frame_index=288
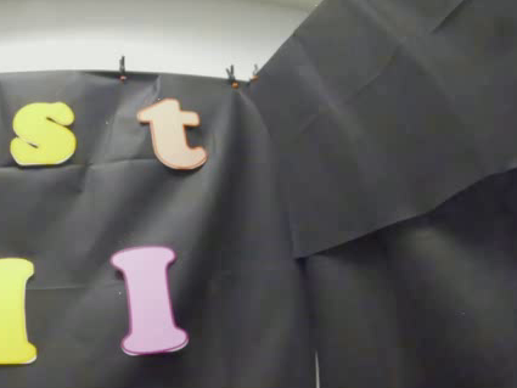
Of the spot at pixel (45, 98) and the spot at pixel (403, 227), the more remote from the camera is the spot at pixel (45, 98).
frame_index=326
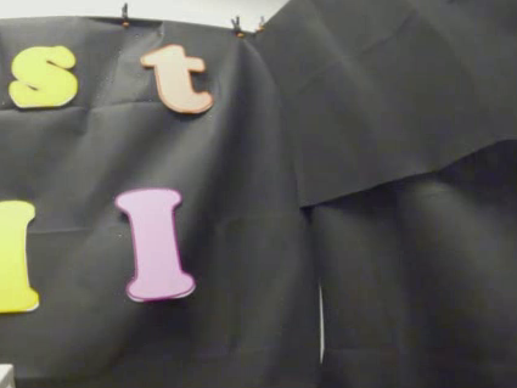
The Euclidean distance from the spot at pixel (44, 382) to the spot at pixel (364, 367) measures 787 mm.
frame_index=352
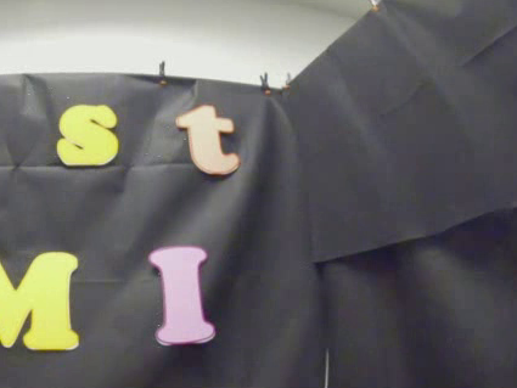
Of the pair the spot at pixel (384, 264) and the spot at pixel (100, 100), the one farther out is the spot at pixel (100, 100).
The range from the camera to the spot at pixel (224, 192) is 1236 mm.
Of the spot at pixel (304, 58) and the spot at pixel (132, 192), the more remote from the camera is the spot at pixel (304, 58).
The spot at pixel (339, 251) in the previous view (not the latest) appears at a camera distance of 1038 mm.
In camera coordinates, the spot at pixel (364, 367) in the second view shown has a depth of 888 mm.
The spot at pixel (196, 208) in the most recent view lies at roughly 1190 mm from the camera.
